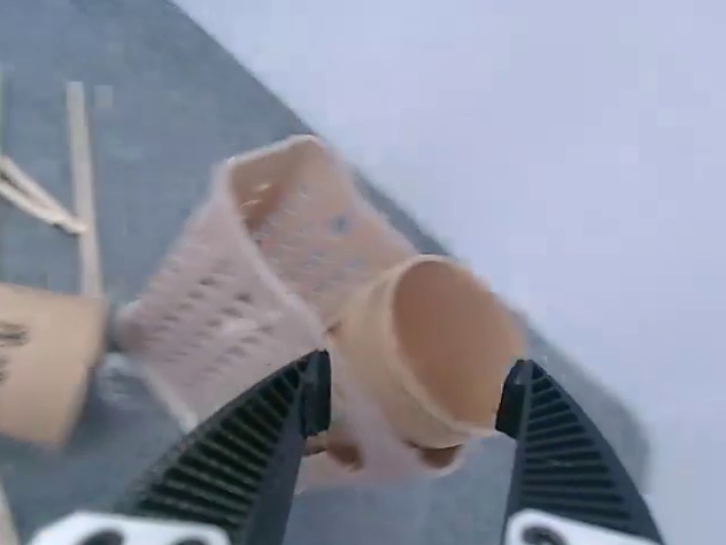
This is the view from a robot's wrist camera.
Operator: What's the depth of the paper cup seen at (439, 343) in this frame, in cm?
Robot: Approximately 24.0 cm.
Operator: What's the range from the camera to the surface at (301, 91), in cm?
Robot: I'd say 47.4 cm.
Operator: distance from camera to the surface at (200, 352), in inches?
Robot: About 10.4 in from the camera.
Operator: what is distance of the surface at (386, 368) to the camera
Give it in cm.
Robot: It's roughly 18.3 cm from the lens.
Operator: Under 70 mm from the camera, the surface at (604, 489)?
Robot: no
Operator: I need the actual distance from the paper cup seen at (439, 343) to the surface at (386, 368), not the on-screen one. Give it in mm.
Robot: Around 62 mm.
